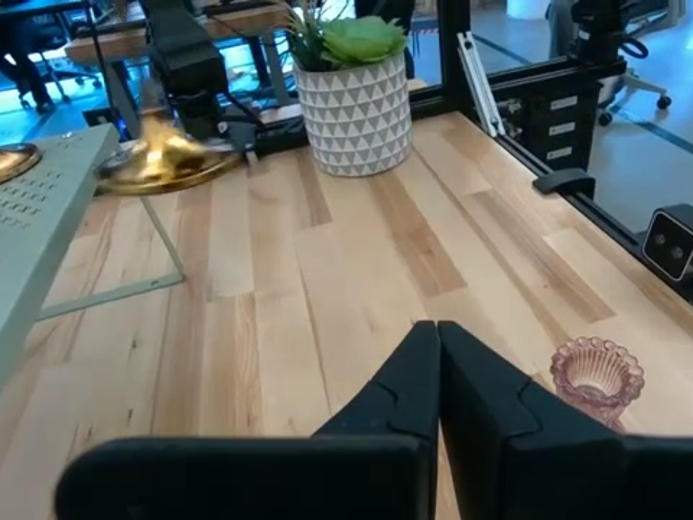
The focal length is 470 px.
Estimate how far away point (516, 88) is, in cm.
70.8
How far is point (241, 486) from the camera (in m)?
0.036
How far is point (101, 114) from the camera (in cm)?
223.0
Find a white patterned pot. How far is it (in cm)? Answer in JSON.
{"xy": [355, 98], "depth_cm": 51.6}
